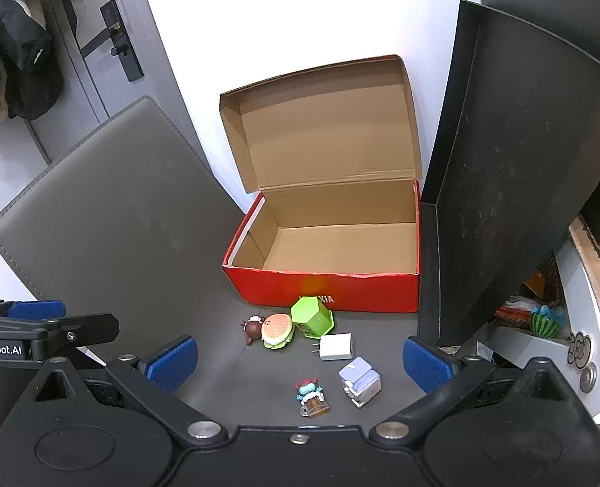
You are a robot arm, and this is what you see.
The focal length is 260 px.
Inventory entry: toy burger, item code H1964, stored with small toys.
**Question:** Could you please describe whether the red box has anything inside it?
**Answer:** The red box appears to be empty.

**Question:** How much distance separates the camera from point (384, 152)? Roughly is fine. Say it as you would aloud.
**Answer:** Seventeen inches

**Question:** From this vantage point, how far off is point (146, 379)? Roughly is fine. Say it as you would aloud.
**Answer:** Three inches

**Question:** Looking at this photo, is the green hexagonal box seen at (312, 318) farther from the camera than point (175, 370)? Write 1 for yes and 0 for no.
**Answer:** 1

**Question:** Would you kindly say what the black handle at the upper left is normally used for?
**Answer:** It is normally used for opening and closing a door.

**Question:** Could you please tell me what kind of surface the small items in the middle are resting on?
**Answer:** A smooth dark grey surface

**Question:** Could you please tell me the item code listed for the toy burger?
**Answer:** H1964

